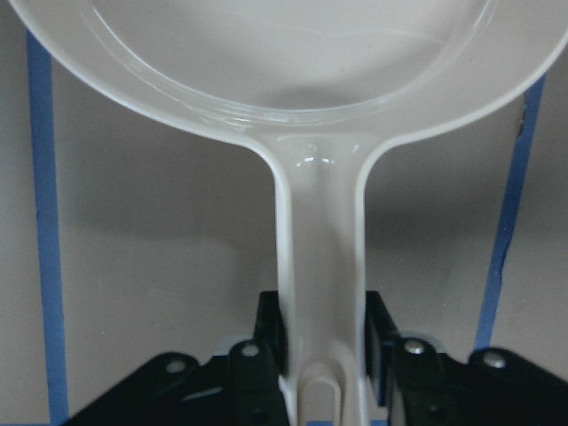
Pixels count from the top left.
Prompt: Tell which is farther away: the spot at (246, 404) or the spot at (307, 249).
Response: The spot at (307, 249).

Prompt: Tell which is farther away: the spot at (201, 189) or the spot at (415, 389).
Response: The spot at (201, 189).

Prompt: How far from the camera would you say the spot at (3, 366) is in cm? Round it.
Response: 21 centimeters.

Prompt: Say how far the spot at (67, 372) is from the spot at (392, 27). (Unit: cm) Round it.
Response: 24 centimeters.

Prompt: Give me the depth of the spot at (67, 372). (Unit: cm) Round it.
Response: 22 centimeters.

